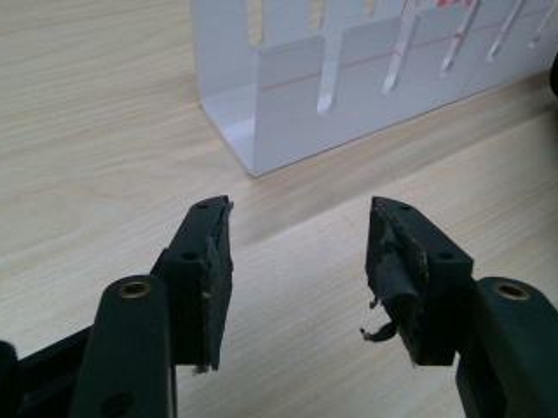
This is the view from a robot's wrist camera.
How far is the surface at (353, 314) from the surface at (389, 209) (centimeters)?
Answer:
approx. 6.5 centimeters
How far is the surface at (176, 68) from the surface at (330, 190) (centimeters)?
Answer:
approx. 12.5 centimeters
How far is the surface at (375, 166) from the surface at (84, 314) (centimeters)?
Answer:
approx. 14.8 centimeters
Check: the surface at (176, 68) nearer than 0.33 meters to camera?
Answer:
yep
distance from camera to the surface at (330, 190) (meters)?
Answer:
approx. 0.183 meters
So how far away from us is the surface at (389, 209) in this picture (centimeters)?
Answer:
approx. 9.6 centimeters
